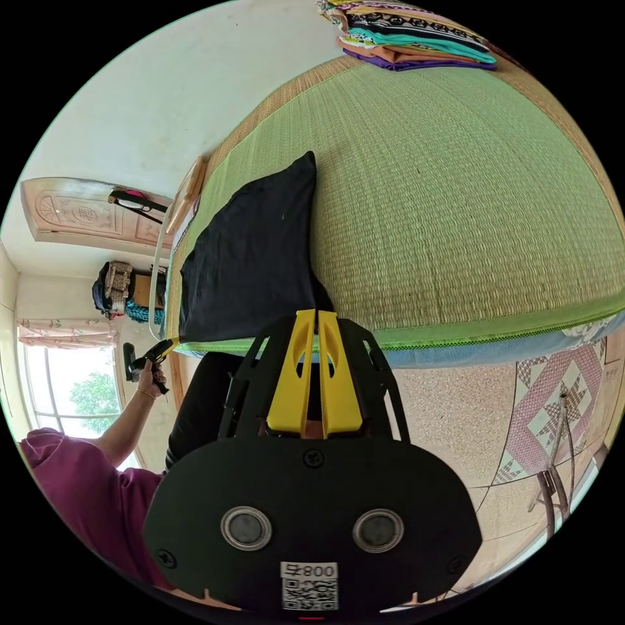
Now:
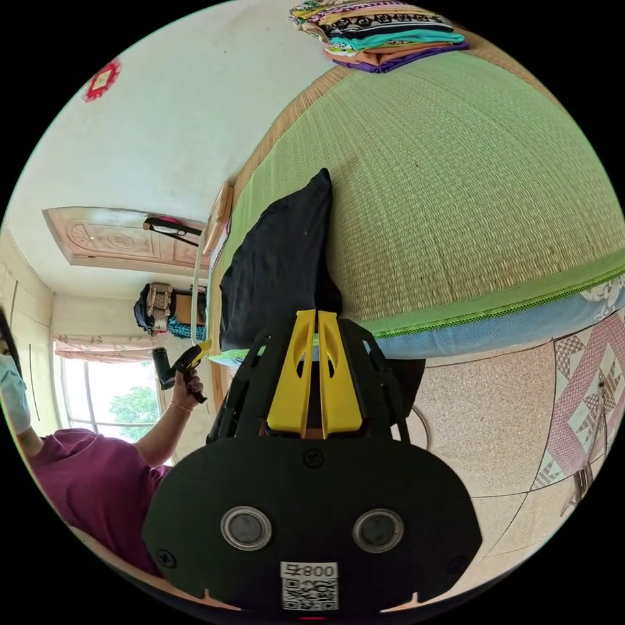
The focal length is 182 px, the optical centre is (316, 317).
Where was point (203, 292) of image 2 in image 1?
[163, 273]
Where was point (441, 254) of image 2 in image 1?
[434, 272]
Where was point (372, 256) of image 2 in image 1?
[356, 262]
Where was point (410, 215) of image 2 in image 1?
[404, 224]
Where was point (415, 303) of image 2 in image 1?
[400, 319]
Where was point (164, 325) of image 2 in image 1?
[122, 308]
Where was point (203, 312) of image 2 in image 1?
[162, 295]
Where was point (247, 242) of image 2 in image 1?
[214, 224]
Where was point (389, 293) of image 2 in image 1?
[373, 306]
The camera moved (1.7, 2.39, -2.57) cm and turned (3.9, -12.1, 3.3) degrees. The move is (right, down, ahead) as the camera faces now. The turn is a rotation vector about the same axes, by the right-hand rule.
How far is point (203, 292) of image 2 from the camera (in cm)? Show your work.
Match in image 1: (163, 273)
Lens distortion: too large to triangulate
Depth by eye ≈ 245.0 cm
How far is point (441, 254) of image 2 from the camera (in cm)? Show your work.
Match in image 1: (434, 272)
Lens distortion: too large to triangulate
Depth by eye ≈ 16.6 cm
